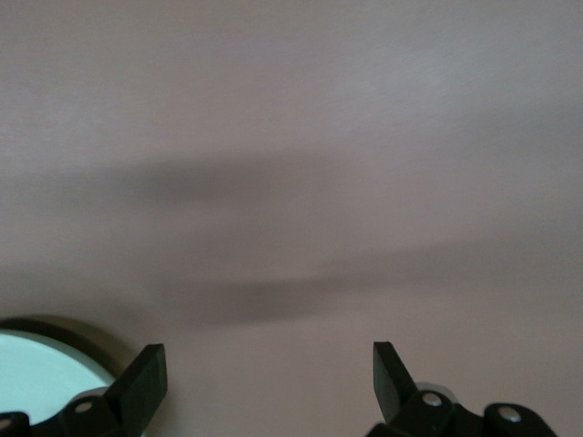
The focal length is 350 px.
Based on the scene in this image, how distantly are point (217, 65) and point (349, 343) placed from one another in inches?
8.48

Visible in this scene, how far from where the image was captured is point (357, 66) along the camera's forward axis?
0.717 feet

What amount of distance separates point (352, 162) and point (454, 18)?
104mm

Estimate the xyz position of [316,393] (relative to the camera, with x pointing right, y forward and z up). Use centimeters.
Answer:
(1.8, 27.6, -13.7)

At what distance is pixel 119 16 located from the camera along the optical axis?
216 mm

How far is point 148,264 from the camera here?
0.834 ft

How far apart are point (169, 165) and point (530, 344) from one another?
0.958 ft

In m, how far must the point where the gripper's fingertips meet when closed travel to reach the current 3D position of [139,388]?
0.059

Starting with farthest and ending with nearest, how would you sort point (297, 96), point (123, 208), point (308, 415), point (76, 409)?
1. point (308, 415)
2. point (123, 208)
3. point (297, 96)
4. point (76, 409)

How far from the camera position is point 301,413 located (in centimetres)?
28.1

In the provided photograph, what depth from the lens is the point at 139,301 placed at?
0.857 feet

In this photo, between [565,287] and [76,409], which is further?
[565,287]

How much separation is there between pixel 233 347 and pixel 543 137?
25.9 cm

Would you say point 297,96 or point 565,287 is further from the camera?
point 565,287

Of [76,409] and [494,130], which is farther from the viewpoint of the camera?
[494,130]

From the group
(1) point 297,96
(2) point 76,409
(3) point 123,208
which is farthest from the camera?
(3) point 123,208

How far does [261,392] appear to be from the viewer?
27.7cm

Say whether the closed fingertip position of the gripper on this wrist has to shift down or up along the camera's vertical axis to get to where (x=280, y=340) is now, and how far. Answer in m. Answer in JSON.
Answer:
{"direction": "down", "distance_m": 0.031}

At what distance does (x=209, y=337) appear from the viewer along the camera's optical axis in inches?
10.50

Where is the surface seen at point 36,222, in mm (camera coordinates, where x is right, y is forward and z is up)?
(-183, 249, -2)

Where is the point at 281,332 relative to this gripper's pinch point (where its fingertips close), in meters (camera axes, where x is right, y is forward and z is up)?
(0.002, 0.100, -0.025)

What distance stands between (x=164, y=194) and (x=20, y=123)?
0.344 ft

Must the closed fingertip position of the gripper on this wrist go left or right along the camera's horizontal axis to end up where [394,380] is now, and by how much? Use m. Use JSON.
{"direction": "right", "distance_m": 0.045}

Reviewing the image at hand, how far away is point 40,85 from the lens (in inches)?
8.93

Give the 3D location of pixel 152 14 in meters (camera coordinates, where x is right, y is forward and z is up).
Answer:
(-0.087, 0.215, 0.127)

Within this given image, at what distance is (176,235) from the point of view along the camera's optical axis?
248 mm

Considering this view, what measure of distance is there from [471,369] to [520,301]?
0.063 m
